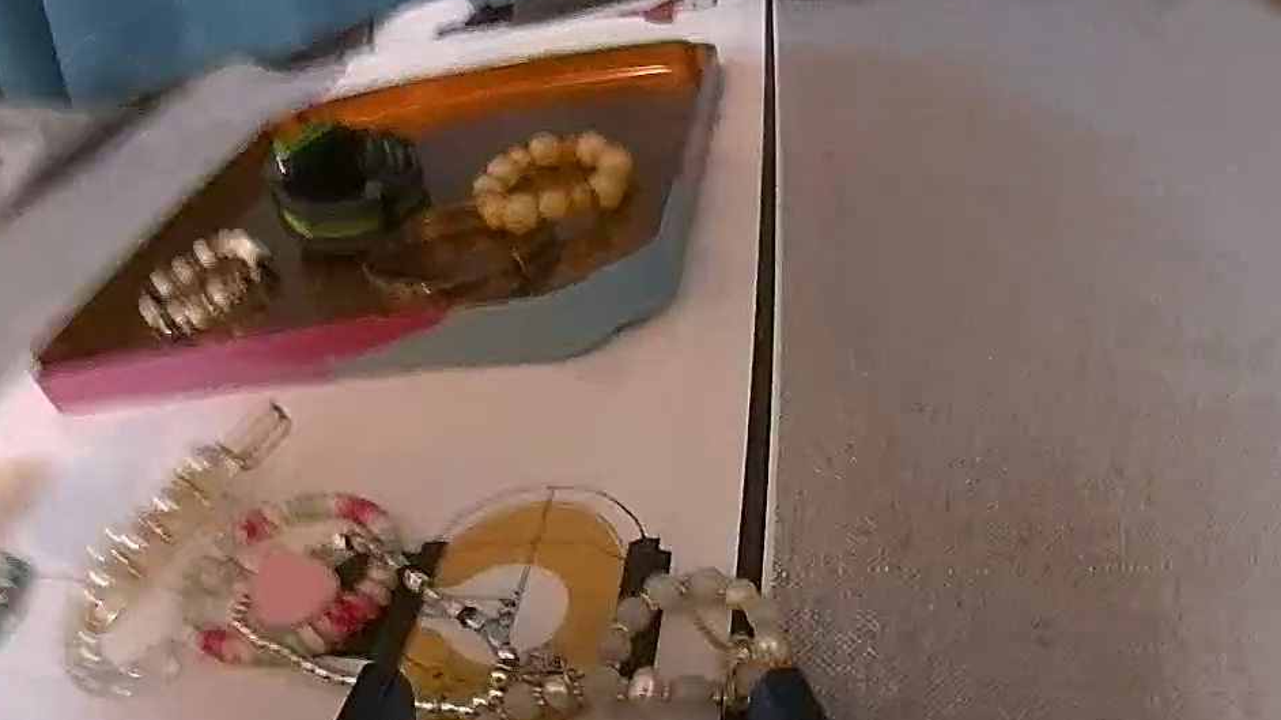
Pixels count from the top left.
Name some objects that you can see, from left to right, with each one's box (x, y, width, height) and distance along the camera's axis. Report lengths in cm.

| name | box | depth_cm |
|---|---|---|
| brown tray | [39, 41, 679, 366] | 26.1 |
| pearl bracelet | [137, 229, 138, 111] | 30.5 |
| black wristwatch | [265, 120, 163, 133] | 29.7 |
| brown bracelet | [362, 204, 196, 98] | 26.4 |
| yellow beaded bracelet | [472, 131, 162, 104] | 28.6 |
| white beaded bracelet | [600, 568, 193, 141] | 14.3 |

